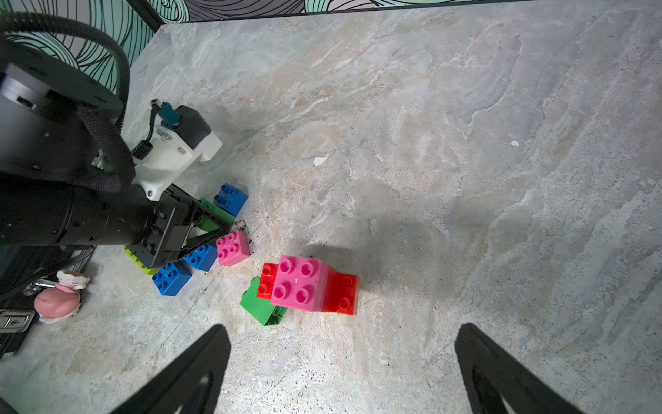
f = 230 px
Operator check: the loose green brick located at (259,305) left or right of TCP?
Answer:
left
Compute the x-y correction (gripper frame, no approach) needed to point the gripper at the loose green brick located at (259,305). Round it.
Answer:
0.08 m to the left and 0.11 m down
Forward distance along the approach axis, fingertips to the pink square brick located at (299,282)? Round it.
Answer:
0.06 m
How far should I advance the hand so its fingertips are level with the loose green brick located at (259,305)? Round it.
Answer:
0.11 m
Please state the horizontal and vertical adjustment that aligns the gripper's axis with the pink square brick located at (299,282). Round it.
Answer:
0.03 m to the left and 0.03 m down
